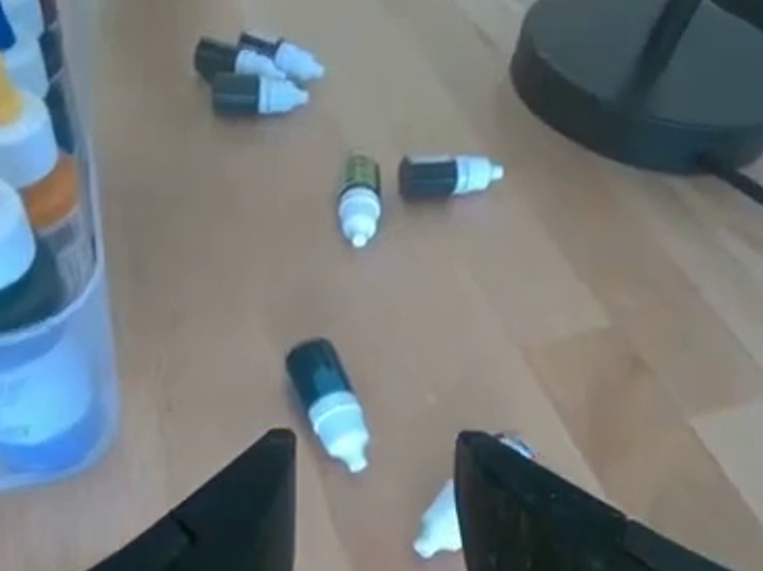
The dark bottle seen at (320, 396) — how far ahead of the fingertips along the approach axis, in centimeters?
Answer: 11.4
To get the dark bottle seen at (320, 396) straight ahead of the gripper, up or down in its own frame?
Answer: down
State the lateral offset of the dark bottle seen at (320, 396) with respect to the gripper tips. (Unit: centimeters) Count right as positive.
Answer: -0.9
